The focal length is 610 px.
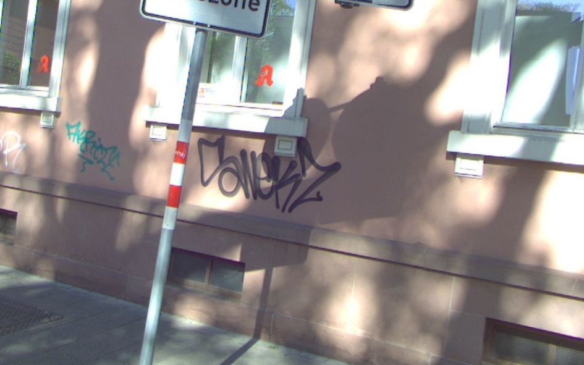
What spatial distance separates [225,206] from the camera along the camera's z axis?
16.2 feet

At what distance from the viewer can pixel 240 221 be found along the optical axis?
4.78 meters

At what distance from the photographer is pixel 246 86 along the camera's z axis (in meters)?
5.33

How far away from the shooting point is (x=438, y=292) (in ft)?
14.1

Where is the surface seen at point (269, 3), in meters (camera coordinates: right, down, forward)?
(-0.10, -0.77, 2.74)

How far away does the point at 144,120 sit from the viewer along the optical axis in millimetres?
5210

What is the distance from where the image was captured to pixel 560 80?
475cm

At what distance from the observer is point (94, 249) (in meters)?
5.30

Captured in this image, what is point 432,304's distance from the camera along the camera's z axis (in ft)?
14.0

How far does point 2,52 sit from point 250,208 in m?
3.55

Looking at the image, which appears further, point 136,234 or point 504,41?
point 136,234

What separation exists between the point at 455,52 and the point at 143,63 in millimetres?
2556

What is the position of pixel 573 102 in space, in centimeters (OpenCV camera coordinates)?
(195, -55, 470)

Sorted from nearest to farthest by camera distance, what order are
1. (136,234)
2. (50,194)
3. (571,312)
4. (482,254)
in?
1. (571,312)
2. (482,254)
3. (136,234)
4. (50,194)

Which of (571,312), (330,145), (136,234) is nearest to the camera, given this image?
(571,312)

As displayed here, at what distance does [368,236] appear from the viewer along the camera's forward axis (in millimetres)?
4515

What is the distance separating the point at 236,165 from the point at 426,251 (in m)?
1.57

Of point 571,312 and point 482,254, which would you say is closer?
point 571,312

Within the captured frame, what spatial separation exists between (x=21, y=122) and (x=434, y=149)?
12.8ft

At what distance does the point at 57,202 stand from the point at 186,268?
139 centimetres

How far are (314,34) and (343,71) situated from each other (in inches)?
15.6

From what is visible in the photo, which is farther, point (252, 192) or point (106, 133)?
point (106, 133)

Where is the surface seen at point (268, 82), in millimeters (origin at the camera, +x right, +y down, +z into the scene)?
(-203, -806, 5114)
